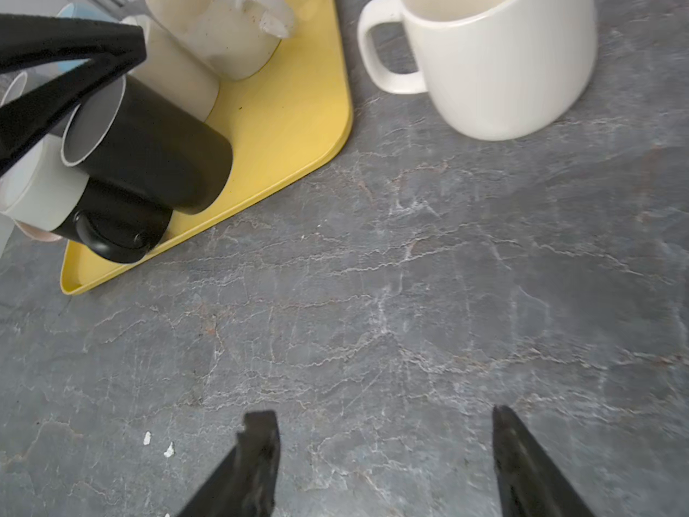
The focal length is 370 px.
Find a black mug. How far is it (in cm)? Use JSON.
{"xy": [133, 140], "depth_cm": 27.3}
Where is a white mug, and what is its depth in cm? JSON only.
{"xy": [492, 44], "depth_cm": 15.8}
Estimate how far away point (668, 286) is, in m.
0.166
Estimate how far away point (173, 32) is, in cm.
32.8
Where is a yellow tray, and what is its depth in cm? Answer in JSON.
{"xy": [282, 115], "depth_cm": 33.0}
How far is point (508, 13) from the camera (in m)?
0.146
